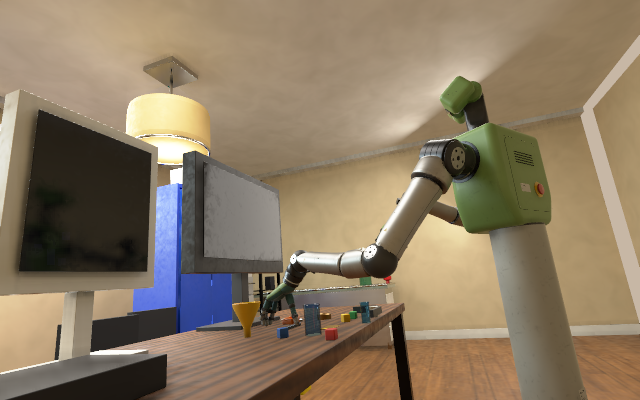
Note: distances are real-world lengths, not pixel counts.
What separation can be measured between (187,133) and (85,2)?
1109 mm

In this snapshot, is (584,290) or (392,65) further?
(584,290)

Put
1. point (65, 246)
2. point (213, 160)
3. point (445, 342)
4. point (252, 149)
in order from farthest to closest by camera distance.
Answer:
1. point (252, 149)
2. point (445, 342)
3. point (213, 160)
4. point (65, 246)

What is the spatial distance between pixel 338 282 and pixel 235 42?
3.98m

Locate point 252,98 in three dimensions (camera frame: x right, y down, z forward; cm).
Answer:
(-76.1, -114.5, 387.3)

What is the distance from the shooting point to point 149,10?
2570mm

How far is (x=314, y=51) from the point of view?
3176mm

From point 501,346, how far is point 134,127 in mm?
4610

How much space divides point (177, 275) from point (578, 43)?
176.54 inches

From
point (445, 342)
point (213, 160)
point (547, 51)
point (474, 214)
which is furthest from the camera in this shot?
point (445, 342)

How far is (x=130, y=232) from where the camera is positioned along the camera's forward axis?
1.08m

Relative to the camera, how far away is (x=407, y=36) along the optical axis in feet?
10.11

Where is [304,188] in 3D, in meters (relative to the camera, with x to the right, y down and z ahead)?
(-0.281, -0.209, 6.234)

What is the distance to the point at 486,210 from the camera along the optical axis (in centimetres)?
98.4

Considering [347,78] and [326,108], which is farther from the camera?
[326,108]

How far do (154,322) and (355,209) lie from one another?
3674 millimetres

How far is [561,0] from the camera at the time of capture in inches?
110.62

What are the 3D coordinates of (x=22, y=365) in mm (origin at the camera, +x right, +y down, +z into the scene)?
(-2915, 1622, 3366)

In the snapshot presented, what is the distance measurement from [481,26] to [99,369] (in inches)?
139.55

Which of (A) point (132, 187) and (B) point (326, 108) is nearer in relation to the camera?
(A) point (132, 187)

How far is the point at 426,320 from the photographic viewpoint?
5094mm

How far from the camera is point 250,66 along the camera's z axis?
3.31 meters

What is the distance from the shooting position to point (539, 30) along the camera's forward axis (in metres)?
3.15
